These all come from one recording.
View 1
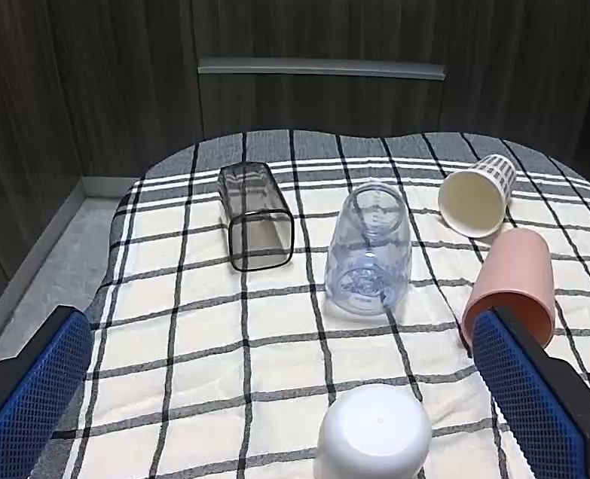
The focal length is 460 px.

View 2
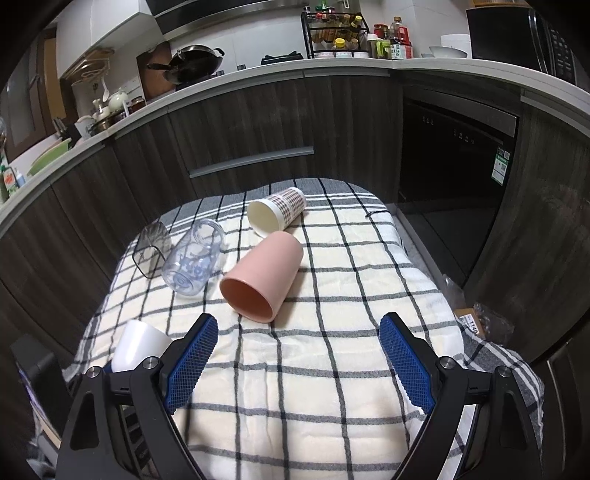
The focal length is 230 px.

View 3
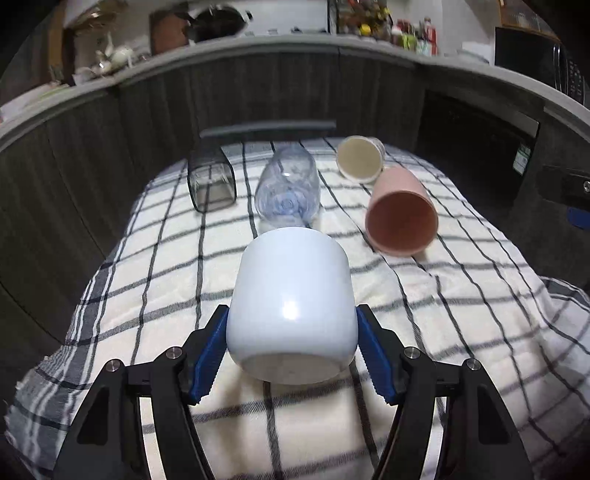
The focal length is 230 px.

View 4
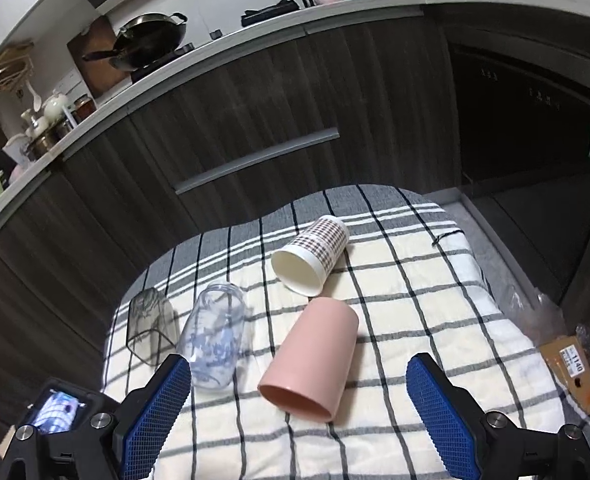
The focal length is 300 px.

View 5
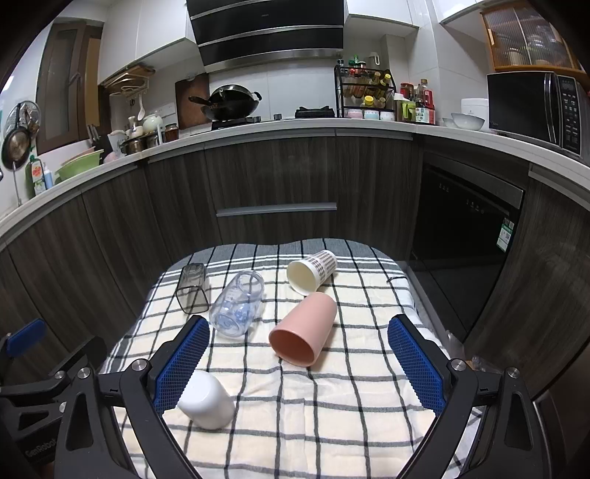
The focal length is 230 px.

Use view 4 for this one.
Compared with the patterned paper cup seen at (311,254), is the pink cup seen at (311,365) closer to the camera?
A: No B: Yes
B

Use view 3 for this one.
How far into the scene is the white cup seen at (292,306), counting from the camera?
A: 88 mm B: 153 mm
A

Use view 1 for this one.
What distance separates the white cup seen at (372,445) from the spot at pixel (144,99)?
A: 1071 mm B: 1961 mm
A

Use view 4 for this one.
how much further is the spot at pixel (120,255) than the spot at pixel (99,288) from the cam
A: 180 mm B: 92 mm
A

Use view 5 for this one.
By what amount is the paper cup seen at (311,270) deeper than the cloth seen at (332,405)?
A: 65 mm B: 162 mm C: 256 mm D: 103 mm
B

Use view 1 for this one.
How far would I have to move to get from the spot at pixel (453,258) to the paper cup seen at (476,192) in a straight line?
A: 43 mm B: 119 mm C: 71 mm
C

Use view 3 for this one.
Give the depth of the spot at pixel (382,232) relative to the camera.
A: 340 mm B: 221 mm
B

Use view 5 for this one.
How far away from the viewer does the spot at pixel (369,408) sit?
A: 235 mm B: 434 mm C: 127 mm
A

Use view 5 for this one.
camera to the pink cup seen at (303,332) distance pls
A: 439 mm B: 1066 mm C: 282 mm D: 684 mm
C

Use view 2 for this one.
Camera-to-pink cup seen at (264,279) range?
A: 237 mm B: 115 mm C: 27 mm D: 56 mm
A

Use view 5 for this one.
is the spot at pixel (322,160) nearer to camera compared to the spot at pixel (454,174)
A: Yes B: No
B

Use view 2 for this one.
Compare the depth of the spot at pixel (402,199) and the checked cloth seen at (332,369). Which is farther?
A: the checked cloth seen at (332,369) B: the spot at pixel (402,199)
B

